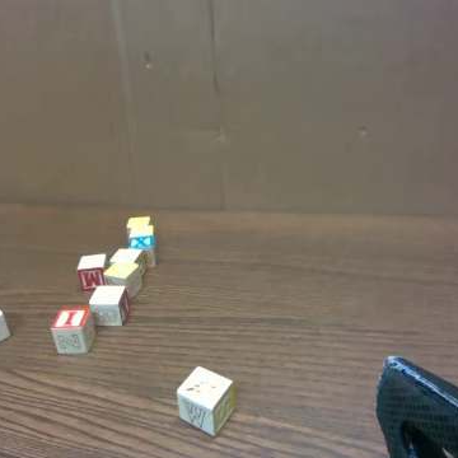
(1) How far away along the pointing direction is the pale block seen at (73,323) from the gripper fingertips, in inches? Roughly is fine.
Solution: 9 inches
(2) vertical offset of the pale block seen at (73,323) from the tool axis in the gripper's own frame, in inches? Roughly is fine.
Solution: down: 6 inches
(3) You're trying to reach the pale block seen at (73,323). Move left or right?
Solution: left
